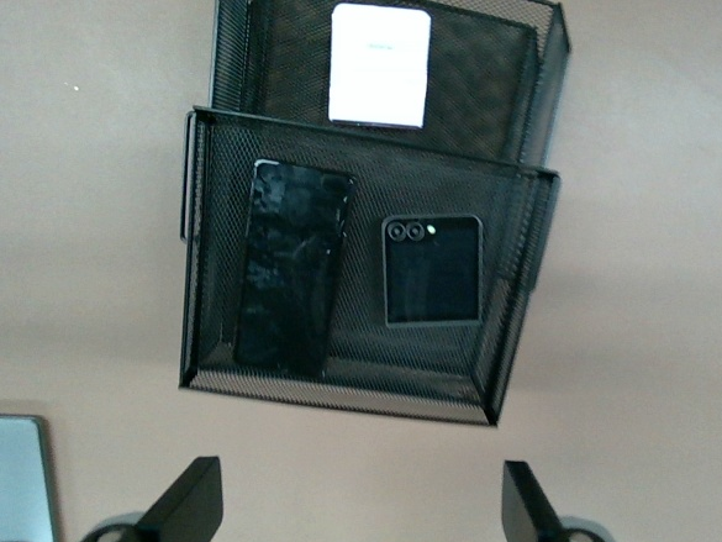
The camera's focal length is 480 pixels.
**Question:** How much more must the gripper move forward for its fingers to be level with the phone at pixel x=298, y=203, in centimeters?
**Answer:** 19.0 centimeters.

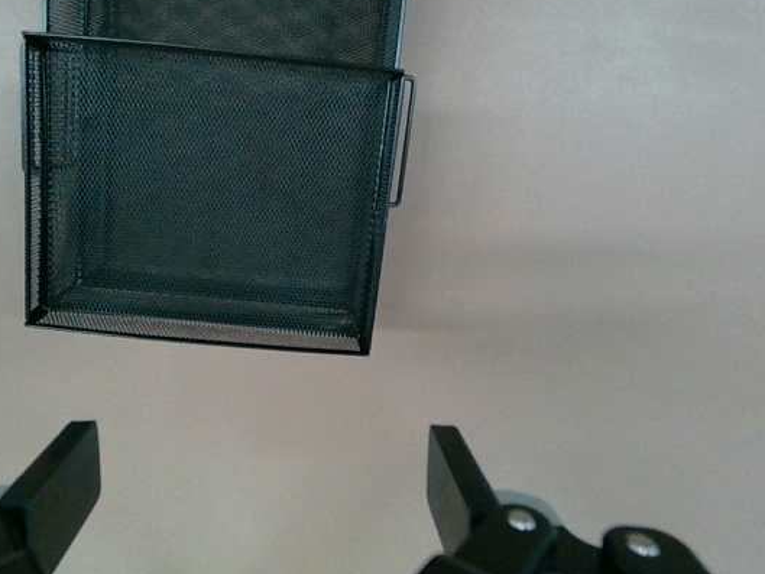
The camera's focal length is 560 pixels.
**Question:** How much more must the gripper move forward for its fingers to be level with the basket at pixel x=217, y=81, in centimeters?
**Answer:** 24.0 centimeters.

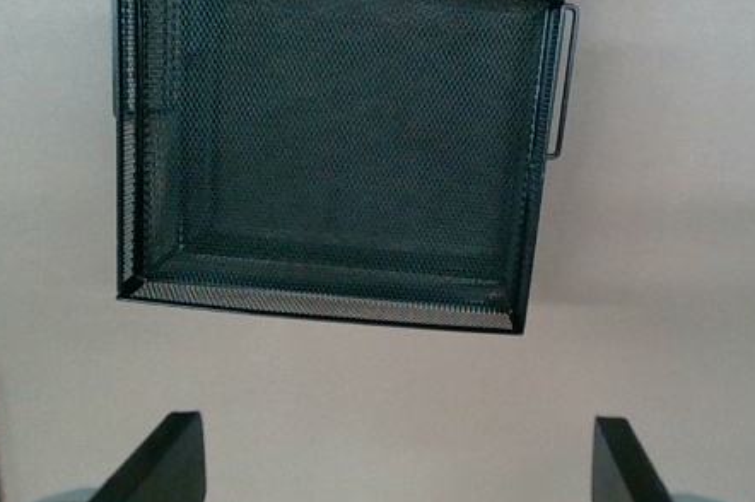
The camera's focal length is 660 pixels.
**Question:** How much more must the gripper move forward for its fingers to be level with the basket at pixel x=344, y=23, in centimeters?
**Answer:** 24.6 centimeters.

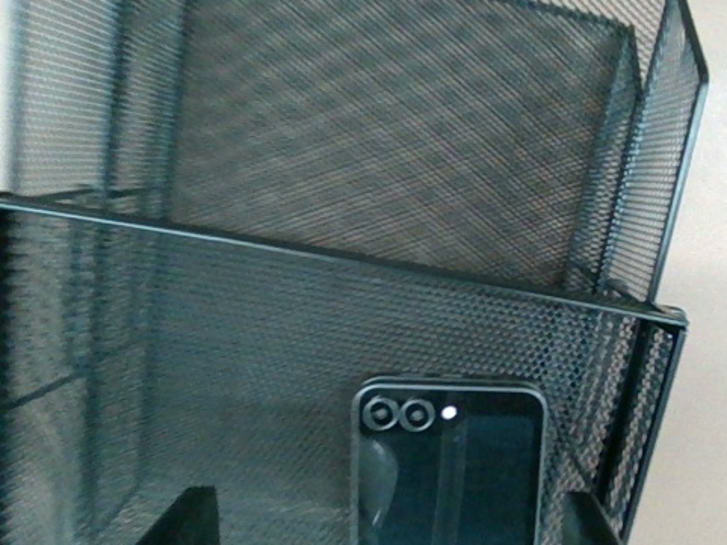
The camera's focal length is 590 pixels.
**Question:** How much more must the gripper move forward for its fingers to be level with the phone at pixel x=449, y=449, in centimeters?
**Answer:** 5.5 centimeters.

